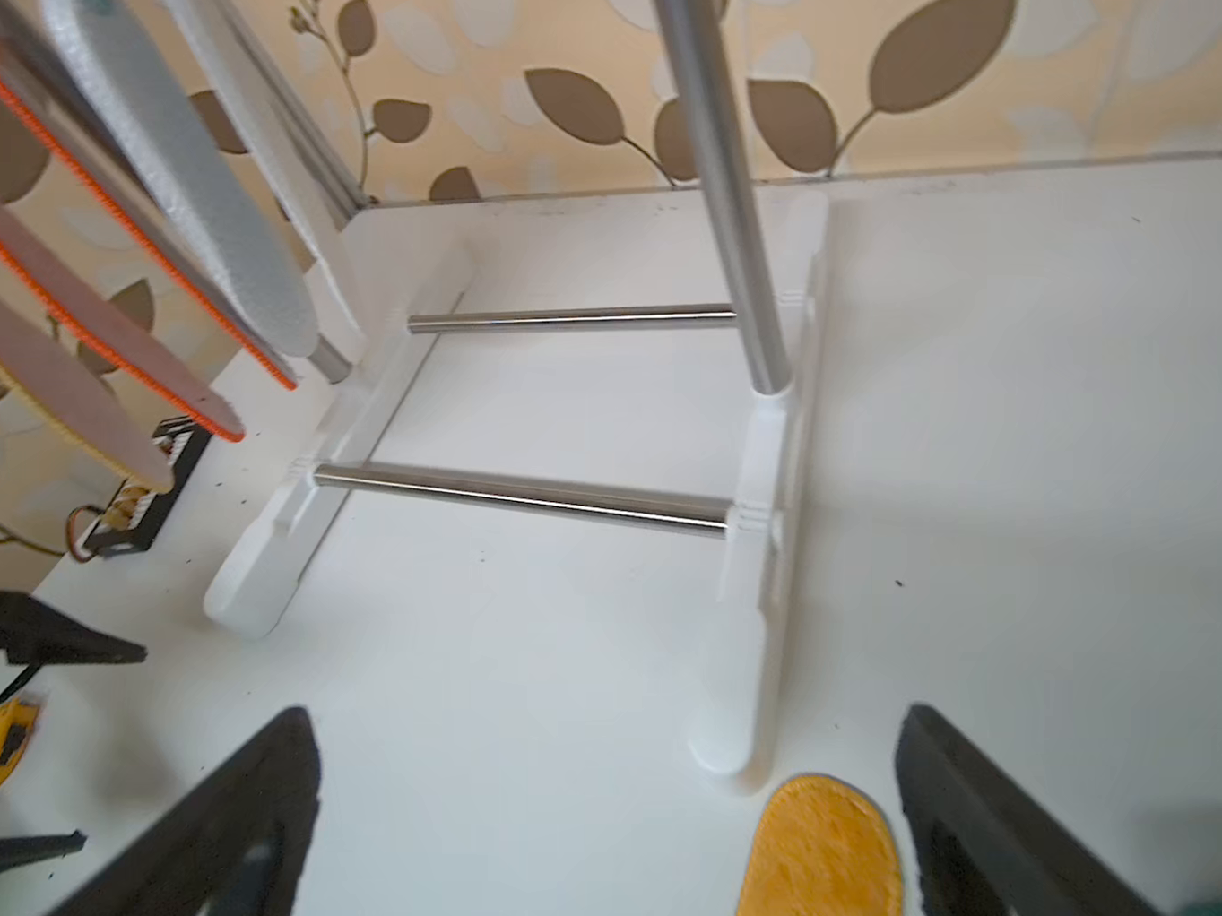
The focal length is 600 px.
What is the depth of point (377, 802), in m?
0.352
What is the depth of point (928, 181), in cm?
48.5
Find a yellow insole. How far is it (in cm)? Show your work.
Pixel: (821, 891)
Opposite edges: (749, 864), (898, 864)
Size in pixels = 898 - 749 = 149 px
Actual size: about 6.2 cm
Distance from the camera = focal length * actual size / size in pixels = 600 * 6.2 / 149 = 25.0 cm
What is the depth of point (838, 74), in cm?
49.0
